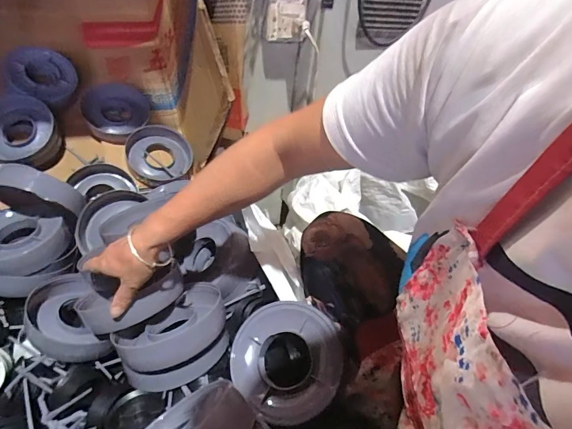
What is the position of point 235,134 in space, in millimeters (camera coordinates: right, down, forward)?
(-114, -178, 795)

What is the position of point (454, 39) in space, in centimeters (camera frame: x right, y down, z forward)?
(10.3, -10.7, 22.6)

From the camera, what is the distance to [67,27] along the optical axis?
0.92 m

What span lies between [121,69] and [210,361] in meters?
0.82

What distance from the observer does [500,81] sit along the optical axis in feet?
0.69

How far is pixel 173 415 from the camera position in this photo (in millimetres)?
409

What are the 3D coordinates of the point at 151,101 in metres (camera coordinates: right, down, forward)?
(-0.365, -0.305, 0.951)

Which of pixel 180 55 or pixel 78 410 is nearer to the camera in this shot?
pixel 78 410

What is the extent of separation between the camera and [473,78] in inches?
8.62

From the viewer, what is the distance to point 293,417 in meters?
0.44

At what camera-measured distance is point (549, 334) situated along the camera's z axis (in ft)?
0.60

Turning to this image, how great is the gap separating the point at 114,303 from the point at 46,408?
0.592ft

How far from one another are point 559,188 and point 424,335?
13.5 cm

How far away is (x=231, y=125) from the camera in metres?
0.78

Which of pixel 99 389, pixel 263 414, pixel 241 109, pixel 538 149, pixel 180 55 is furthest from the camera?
pixel 180 55

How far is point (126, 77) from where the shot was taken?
95.5 cm

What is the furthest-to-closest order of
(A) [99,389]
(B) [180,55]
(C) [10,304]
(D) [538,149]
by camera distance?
(B) [180,55] > (C) [10,304] > (A) [99,389] > (D) [538,149]

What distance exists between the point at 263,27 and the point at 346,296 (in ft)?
1.92

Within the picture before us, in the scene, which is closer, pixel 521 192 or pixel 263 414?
pixel 521 192

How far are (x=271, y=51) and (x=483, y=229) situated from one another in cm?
68.1

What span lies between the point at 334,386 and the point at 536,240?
0.34 meters

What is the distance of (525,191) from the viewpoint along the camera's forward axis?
0.637ft

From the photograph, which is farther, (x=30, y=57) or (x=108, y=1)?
(x=108, y=1)
